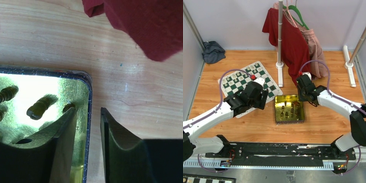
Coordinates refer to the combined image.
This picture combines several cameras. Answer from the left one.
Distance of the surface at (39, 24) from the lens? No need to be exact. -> 19 cm
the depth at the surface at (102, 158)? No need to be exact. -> 23 cm
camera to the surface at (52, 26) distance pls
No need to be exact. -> 19 cm
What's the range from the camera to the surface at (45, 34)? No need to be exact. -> 19 cm
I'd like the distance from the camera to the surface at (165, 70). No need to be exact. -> 20 cm
